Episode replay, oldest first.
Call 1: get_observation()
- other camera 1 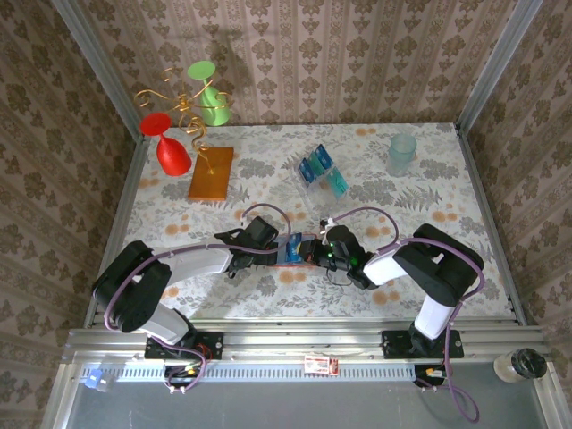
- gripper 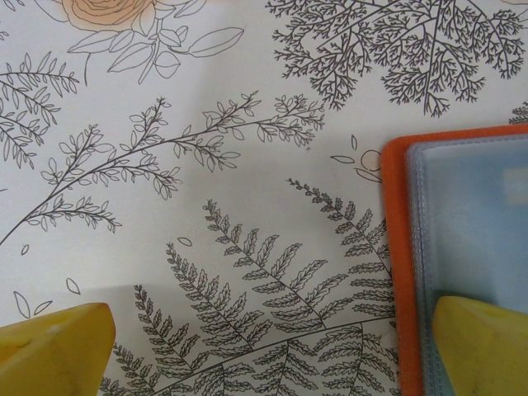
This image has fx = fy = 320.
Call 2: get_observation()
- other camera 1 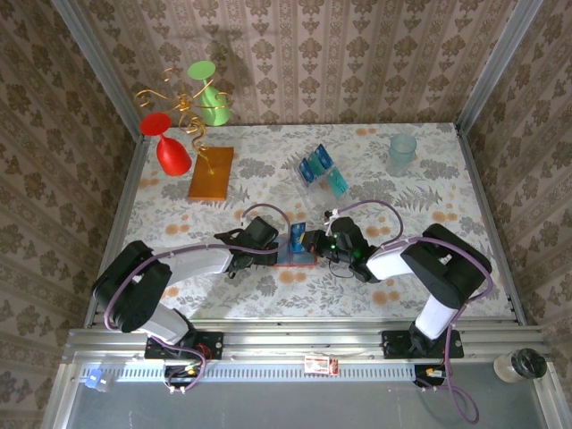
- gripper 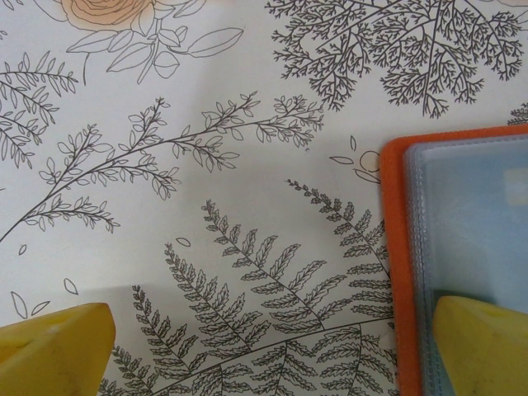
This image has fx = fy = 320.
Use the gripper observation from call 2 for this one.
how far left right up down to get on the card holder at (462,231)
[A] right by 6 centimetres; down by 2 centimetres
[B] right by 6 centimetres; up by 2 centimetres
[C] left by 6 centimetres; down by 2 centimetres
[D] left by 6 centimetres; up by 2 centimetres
B
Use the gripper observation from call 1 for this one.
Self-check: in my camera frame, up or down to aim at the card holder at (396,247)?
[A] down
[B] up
B
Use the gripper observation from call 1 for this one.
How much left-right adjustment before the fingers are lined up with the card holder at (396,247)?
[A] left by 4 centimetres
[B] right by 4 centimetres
B
